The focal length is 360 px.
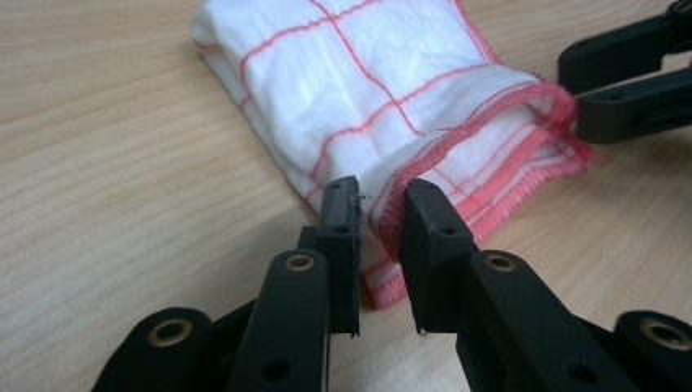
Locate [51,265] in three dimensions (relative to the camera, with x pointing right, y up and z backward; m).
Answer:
(-0.084, -0.020, -0.100)

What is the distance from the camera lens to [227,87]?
14.3cm

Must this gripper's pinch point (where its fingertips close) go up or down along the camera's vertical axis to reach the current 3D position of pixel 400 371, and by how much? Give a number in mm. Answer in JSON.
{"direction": "down", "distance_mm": 46}

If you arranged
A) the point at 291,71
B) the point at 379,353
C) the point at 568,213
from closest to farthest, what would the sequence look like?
the point at 379,353, the point at 291,71, the point at 568,213

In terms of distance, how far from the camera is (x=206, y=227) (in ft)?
0.38

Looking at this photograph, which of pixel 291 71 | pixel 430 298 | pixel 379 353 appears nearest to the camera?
pixel 430 298

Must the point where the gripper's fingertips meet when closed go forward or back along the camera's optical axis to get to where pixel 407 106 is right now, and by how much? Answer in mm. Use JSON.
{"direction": "forward", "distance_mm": 27}

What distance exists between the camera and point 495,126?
0.14 meters

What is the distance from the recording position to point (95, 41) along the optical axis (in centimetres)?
14.2

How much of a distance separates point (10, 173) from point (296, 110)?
91 millimetres

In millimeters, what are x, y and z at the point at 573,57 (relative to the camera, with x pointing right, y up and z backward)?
(99, 60, -153)

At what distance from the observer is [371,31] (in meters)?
0.15

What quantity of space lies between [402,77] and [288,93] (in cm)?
5.2

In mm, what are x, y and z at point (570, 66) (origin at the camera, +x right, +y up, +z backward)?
(99, 57, -155)

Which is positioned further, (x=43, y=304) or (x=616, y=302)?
(x=616, y=302)

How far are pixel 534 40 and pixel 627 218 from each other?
0.428ft

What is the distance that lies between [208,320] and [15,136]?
0.356ft

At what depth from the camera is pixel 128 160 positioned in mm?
121

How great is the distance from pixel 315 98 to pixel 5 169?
0.326 feet

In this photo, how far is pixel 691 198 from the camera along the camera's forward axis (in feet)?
0.62

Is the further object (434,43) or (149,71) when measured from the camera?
(434,43)

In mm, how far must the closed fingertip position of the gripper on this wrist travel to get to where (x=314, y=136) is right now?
33

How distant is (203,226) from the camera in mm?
116

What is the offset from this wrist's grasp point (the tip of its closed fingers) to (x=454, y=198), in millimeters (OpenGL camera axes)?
(28, 7, -11)

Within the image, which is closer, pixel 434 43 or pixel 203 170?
pixel 203 170

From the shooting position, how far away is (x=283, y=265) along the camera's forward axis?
69mm

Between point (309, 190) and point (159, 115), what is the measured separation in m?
0.07
